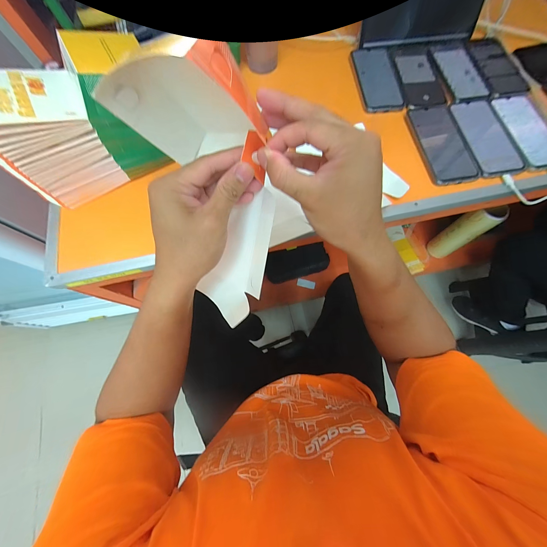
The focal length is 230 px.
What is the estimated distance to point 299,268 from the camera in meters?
1.003

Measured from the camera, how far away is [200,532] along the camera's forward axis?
17.3 centimetres

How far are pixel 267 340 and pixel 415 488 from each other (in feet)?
3.223

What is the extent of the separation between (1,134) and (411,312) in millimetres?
523

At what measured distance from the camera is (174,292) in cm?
21.0

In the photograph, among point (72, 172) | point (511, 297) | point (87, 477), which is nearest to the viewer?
point (87, 477)

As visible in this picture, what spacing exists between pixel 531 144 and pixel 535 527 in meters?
0.531

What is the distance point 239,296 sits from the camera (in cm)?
25.1

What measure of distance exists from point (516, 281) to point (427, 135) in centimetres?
82.0

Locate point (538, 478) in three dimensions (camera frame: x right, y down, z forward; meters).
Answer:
(0.190, 0.147, 0.167)

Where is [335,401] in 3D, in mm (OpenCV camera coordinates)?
(96, 197, 358)

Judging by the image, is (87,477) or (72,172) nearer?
(87,477)

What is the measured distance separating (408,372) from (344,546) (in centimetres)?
19.5

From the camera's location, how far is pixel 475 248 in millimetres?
1110

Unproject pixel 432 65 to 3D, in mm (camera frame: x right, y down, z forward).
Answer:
(327, -426, 476)

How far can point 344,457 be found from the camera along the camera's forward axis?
23.1 centimetres

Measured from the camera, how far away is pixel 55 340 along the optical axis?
1.313 meters

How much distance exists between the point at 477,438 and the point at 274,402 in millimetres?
236

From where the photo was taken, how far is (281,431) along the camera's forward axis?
0.935ft

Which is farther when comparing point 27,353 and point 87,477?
point 27,353

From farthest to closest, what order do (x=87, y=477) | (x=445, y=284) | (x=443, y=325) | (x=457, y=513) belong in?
(x=445, y=284) → (x=443, y=325) → (x=87, y=477) → (x=457, y=513)

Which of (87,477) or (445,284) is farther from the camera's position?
(445,284)

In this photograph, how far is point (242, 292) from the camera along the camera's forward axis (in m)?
0.250
